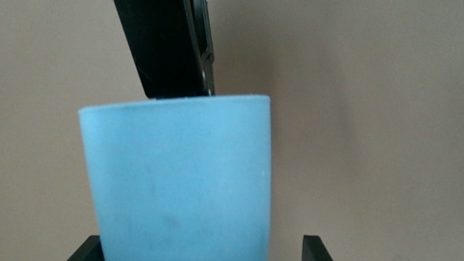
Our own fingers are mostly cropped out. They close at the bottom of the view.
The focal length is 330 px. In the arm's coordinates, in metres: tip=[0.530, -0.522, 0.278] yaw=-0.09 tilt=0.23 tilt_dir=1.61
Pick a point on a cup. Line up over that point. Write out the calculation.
Cup: at (178, 167)
Spot straight below the gripper: (205, 254)
Error right in the image ~ -0.003 m
Error up in the image ~ 0.043 m
Image right, in the arm's axes = (cos(yaw), sin(yaw)) = (cos(-0.09), sin(-0.09)) = (0.996, -0.090)
Image up, in the arm's axes = (-sin(yaw), cos(yaw)) = (0.090, 0.996)
Move = error right * image right + error up * image up = -0.003 * (0.996, -0.090) + 0.043 * (0.090, 0.996) = (0.001, 0.043) m
New position = tip + move = (0.530, -0.522) + (0.001, 0.043) = (0.531, -0.479) m
Distance to move = sqrt(0.001**2 + 0.043**2) = 0.043 m
Lined up to begin with (within 0.02 m)? 0.043 >= 0.02, so no
